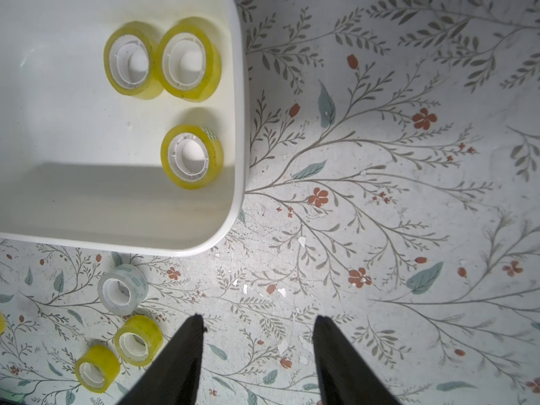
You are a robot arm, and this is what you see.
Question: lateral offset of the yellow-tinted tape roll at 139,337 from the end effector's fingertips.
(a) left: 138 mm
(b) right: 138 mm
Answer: (a) left: 138 mm

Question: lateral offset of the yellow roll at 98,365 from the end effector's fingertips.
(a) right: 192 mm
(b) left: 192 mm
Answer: (b) left: 192 mm

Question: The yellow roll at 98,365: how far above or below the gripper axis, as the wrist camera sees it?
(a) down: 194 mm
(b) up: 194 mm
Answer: (a) down: 194 mm

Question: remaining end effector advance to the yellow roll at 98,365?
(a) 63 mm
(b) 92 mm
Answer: (b) 92 mm

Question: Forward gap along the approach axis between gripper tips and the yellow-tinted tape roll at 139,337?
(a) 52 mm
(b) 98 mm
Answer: (b) 98 mm

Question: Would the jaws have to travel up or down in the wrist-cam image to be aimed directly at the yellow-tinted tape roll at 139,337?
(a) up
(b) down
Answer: (b) down

